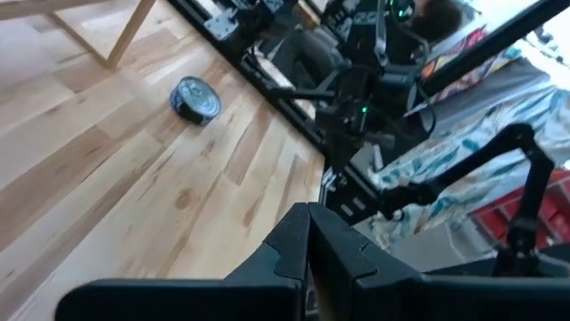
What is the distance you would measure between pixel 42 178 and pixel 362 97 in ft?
1.60

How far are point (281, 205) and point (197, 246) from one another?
21.2 cm

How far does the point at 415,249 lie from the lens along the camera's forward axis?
324.2cm

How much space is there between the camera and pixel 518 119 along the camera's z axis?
2.62 meters

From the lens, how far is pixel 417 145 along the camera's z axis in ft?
11.09

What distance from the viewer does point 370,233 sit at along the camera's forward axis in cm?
272.8

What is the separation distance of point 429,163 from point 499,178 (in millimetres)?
784

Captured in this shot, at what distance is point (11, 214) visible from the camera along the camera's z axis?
11.43 inches

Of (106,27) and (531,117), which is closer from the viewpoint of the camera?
(106,27)

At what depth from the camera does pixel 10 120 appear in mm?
331

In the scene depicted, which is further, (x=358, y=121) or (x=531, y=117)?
(x=531, y=117)

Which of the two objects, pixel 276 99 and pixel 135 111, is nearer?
pixel 135 111

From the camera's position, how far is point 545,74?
2823 mm

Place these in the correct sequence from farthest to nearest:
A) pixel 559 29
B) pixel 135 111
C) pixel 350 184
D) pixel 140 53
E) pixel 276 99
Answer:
pixel 559 29
pixel 350 184
pixel 276 99
pixel 140 53
pixel 135 111

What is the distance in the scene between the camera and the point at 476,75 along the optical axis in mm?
3466

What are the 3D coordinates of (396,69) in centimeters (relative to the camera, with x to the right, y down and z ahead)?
(20.1, -16.4, 55.8)

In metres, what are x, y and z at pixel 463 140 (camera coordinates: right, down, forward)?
(1.708, -0.187, 2.963)

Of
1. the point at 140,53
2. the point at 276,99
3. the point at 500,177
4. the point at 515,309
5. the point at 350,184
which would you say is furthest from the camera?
the point at 500,177

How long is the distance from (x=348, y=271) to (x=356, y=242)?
1.3 centimetres

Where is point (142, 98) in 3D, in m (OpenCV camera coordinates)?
(-0.225, -0.097, 0.486)

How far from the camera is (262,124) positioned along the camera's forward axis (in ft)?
2.30

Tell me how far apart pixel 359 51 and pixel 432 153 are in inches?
115.88

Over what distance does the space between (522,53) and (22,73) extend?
13.426ft
